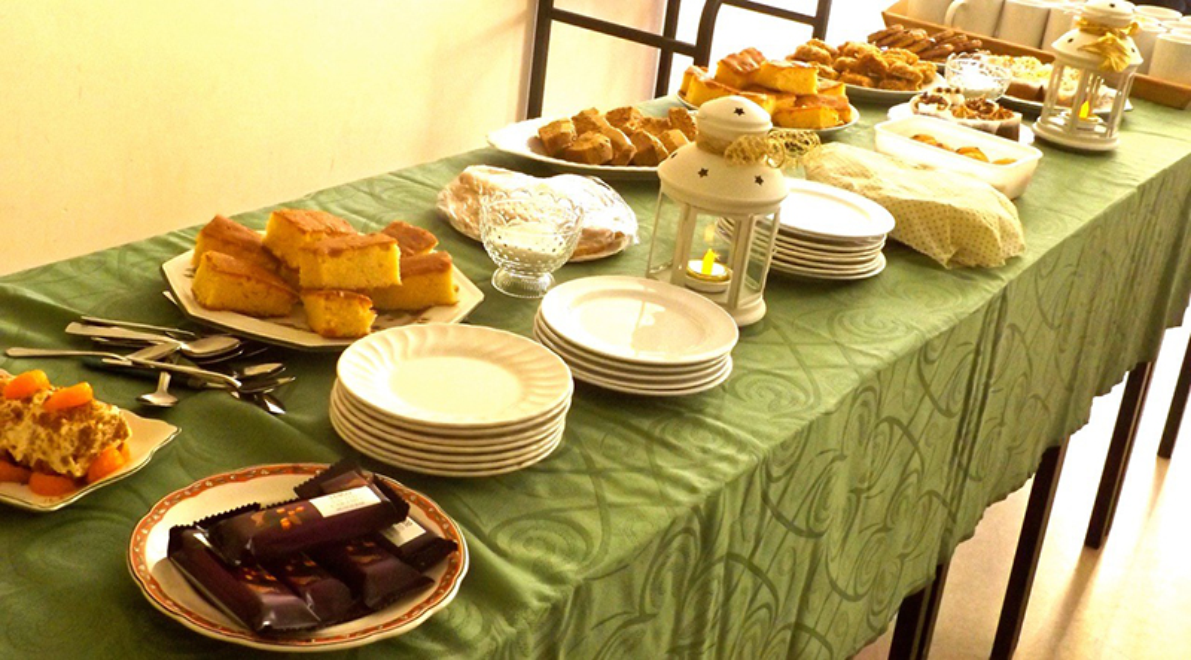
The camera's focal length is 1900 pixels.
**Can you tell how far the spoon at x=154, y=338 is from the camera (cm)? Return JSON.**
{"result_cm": 167.7}

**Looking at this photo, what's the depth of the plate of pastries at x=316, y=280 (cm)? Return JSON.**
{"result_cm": 173.2}

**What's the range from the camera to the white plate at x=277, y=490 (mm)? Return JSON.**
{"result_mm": 1480}

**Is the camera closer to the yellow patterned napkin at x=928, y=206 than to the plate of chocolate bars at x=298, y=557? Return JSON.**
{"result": false}

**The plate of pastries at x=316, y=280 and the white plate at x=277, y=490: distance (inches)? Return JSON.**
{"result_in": 12.0}

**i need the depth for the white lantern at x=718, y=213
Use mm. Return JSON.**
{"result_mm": 1862}

